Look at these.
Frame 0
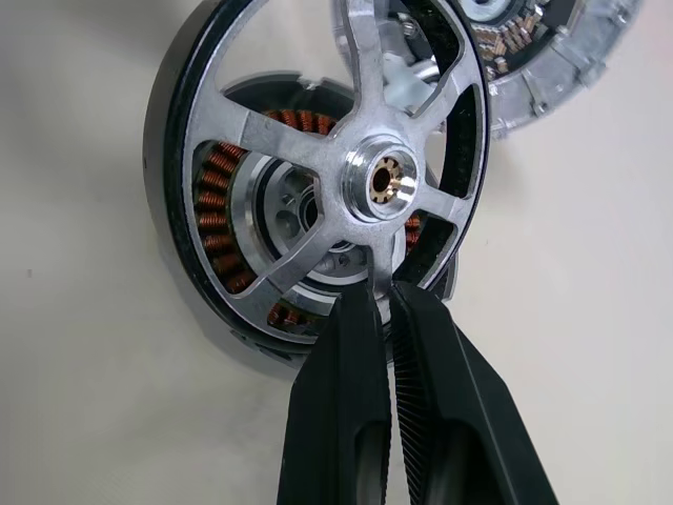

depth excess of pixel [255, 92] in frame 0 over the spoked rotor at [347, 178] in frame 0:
3.4 centimeters
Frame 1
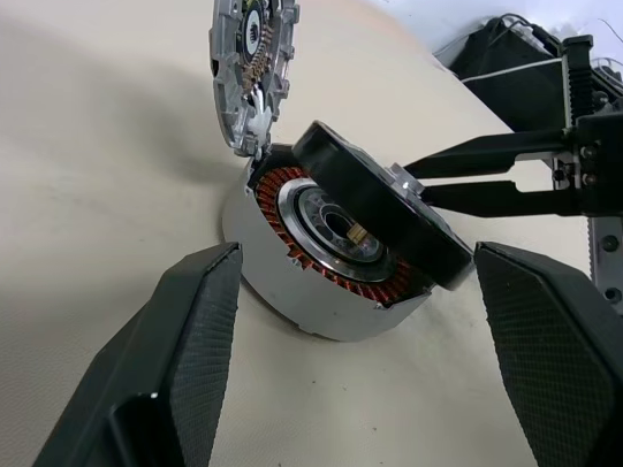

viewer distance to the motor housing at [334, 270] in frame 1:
17.1 centimeters
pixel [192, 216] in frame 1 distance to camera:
18.4 centimeters
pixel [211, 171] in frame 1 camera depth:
21.0 centimeters
